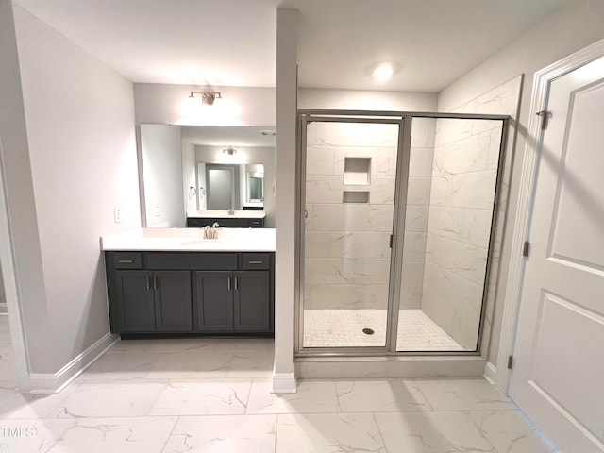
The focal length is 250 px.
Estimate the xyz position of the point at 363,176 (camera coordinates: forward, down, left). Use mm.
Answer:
(2828, -561, -700)

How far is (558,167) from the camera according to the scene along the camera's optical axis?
1419 mm

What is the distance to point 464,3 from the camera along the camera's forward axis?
4.61ft

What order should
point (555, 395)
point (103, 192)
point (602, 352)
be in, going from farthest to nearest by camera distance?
point (103, 192), point (555, 395), point (602, 352)

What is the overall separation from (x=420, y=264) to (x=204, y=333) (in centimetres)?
236

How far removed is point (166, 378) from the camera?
1.86 metres

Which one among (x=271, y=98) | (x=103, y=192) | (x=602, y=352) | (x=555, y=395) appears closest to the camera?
(x=602, y=352)

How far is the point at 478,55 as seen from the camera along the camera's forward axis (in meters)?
1.93

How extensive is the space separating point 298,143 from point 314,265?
1548 mm

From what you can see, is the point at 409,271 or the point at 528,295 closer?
the point at 528,295

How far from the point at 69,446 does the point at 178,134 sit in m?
2.49

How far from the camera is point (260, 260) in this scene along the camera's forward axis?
223 centimetres

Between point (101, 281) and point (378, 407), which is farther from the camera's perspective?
point (101, 281)

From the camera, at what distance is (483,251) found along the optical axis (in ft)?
6.59

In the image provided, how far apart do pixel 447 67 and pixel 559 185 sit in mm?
1353

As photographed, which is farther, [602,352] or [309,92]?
[309,92]

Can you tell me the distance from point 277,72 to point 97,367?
2.55 metres

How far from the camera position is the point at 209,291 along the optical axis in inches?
88.4

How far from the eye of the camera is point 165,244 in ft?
7.79

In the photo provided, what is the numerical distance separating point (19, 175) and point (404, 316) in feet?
10.9

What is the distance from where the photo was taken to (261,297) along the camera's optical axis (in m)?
2.25

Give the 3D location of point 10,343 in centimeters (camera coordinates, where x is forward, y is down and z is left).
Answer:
(227, 106, 264)

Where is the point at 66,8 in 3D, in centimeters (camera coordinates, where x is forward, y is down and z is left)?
(148, -128, 139)
